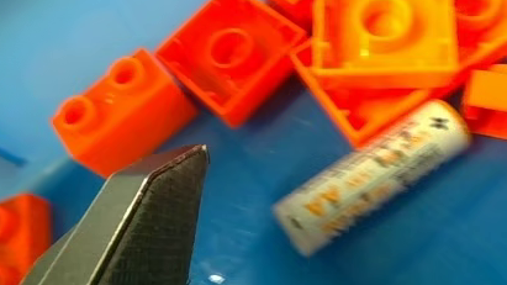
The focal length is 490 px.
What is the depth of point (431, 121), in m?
0.120
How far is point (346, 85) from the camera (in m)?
0.123
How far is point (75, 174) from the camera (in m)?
0.144
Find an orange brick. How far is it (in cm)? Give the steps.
Pixel: (114, 125)
Edge pixels: (71, 155), (171, 78)
Size in pixels = √((171 - 71)² + (155 - 78)²) = 126 px
True size ≈ 3.2 cm
Distance = focal length × true size / size in pixels = 490 × 3.2 / 126 = 12.4 cm
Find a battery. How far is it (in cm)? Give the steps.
Pixel: (316, 214)
Edge pixels: (286, 234), (458, 116)
Size in pixels = √((458 - 286)² + (234 - 116)²) = 209 px
True size ≈ 5.1 cm
Distance = focal length × true size / size in pixels = 490 × 5.1 / 209 = 12.0 cm
